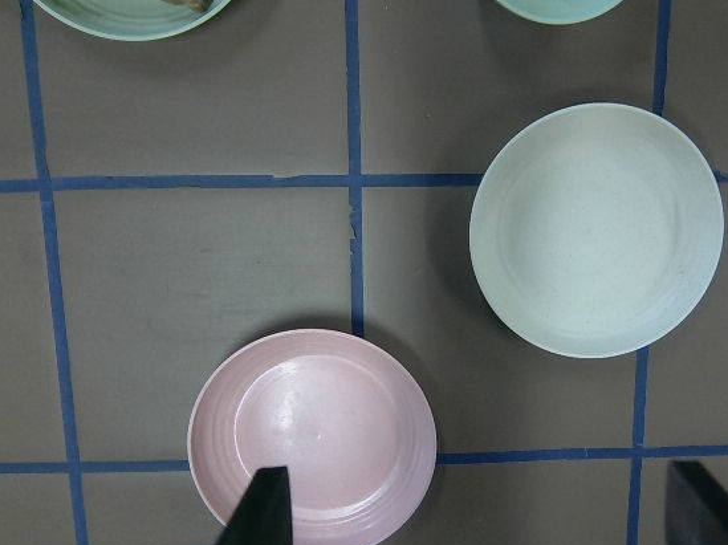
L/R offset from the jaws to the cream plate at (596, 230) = right 12.7 cm
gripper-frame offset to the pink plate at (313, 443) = left 11.1 cm, then down 14.4 cm, then forward 36.2 cm
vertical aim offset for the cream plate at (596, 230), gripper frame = up 4.3 cm
